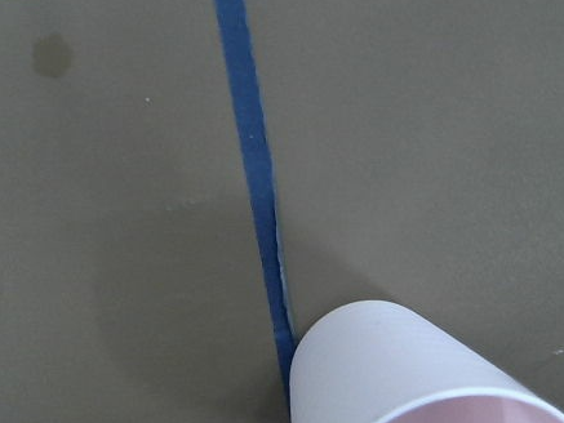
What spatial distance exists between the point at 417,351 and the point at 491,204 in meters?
0.074

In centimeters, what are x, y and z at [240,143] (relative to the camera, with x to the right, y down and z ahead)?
(-1.4, -2.3, 20.5)

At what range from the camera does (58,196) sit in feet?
0.658

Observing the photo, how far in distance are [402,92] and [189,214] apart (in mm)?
86

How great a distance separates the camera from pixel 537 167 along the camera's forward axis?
223 mm

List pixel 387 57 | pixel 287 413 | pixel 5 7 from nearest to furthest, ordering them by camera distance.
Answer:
pixel 5 7, pixel 387 57, pixel 287 413

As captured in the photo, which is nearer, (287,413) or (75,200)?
(75,200)

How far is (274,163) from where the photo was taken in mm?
208

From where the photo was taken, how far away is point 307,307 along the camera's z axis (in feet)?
0.728

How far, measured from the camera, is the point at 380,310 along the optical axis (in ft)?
0.702

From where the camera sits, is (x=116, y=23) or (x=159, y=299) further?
(x=159, y=299)

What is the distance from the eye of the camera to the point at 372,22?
202 millimetres

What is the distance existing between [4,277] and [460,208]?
0.534 feet

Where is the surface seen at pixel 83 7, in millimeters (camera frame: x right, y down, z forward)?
(-64, -66, 188)

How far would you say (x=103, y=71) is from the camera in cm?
19.3

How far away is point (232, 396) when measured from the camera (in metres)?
0.226

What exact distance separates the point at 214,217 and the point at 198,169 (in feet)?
0.059

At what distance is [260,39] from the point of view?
19.8 centimetres

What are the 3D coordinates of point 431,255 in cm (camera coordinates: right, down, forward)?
(5.5, 1.6, 22.4)

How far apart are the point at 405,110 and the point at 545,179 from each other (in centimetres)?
6.0

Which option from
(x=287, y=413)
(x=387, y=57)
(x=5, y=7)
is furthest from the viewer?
(x=287, y=413)

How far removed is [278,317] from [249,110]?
0.250 ft

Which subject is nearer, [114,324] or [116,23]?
[116,23]
